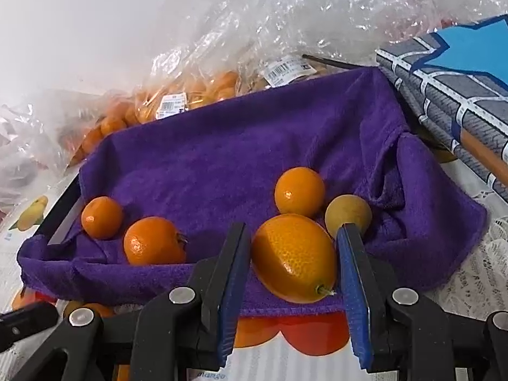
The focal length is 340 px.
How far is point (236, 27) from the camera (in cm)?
42.6
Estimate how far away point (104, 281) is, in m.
0.18
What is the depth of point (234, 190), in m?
0.27
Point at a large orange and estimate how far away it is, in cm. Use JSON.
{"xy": [291, 251], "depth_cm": 10.7}
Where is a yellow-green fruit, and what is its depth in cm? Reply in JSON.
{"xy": [346, 209], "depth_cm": 18.2}
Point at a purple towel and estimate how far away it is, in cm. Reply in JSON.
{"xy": [206, 167], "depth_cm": 31.0}
